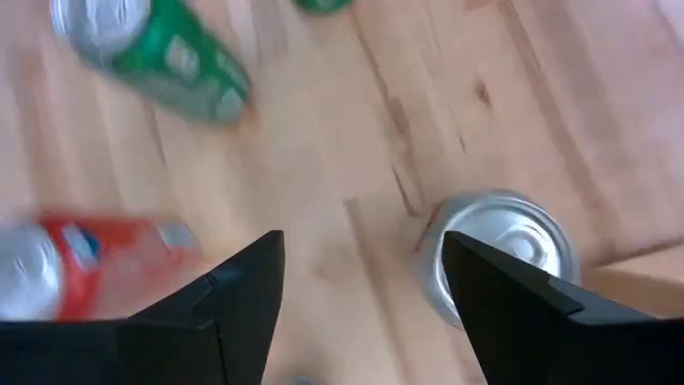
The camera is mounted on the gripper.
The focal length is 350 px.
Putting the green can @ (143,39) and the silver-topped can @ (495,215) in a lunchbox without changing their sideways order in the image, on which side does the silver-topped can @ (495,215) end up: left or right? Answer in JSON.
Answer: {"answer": "right"}
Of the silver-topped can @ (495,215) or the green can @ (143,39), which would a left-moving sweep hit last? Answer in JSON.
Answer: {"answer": "the green can"}
